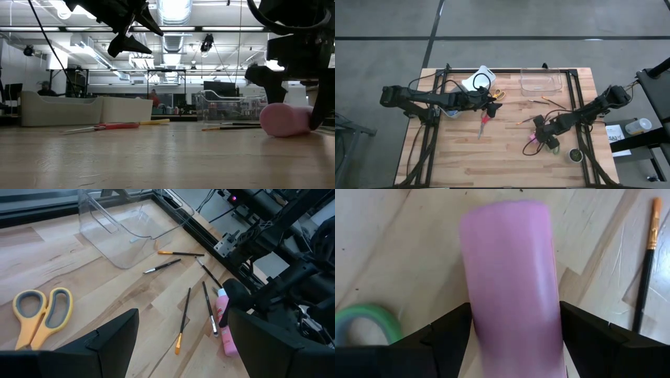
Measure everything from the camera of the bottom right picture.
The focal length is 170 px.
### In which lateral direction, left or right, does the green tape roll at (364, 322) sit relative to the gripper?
Left.

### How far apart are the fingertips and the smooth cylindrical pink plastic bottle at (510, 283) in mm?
31 mm.

